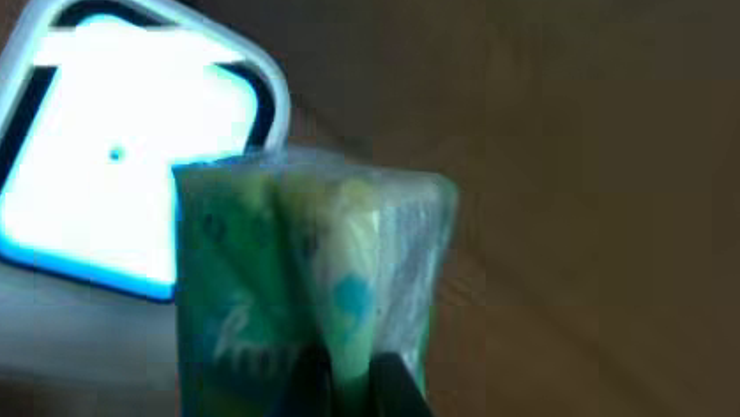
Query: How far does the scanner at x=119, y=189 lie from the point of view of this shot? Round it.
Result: 17 centimeters
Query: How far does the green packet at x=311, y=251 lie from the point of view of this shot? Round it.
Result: 8 centimeters
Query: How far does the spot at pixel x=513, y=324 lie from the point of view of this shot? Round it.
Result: 37 centimeters
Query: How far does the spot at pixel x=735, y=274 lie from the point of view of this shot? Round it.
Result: 30 centimeters
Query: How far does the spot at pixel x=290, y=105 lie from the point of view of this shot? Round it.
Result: 30 centimeters
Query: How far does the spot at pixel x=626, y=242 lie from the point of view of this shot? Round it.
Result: 31 centimeters
